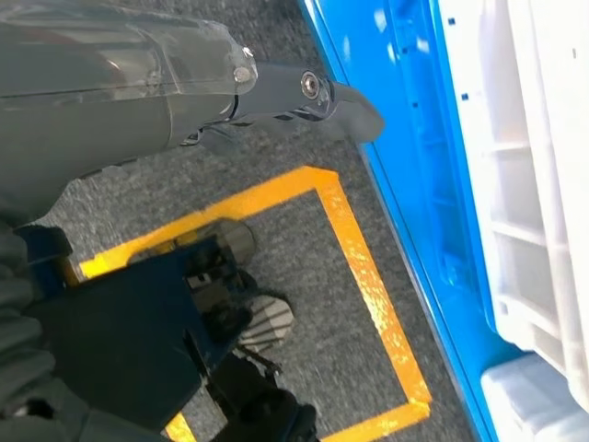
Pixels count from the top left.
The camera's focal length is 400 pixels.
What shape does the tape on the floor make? The tape forms a rectangular outline with straight sides.
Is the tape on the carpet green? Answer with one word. Orange
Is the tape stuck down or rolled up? Stuck down on the floor
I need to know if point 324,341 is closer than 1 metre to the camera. Yes
